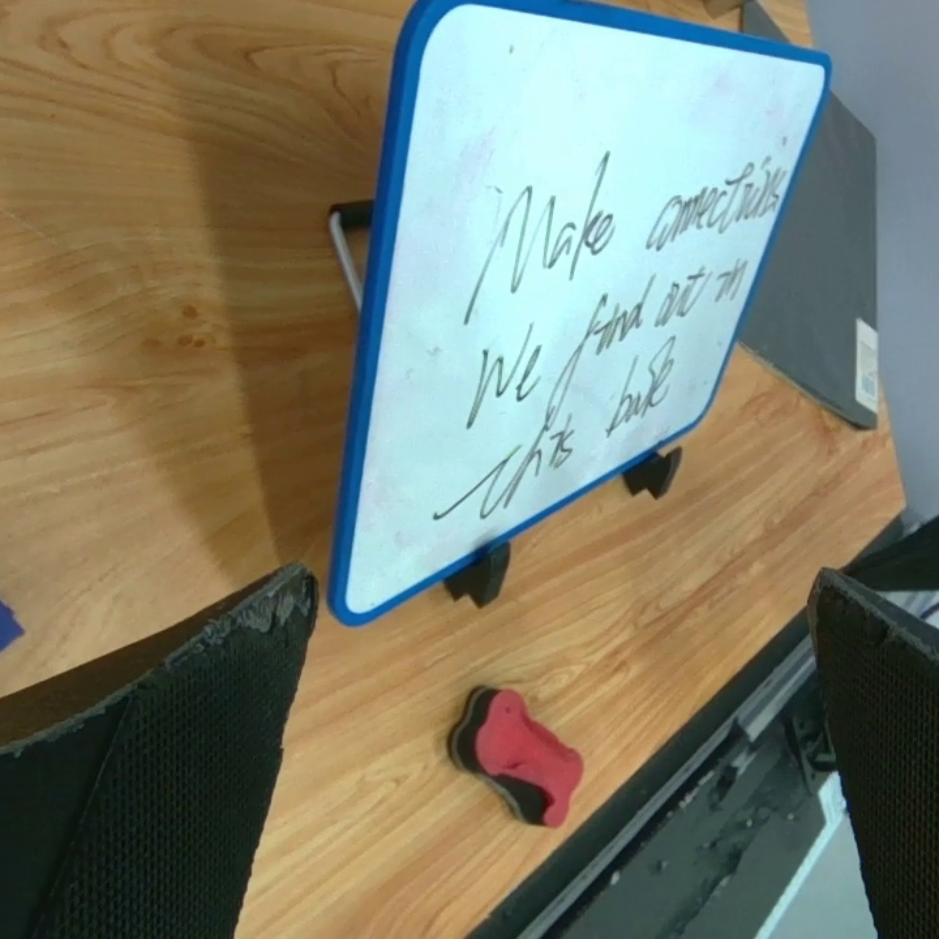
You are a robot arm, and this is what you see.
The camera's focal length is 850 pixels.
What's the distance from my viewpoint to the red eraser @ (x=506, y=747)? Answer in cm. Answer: approx. 37.3 cm
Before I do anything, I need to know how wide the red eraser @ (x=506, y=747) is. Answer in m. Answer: approx. 0.034 m
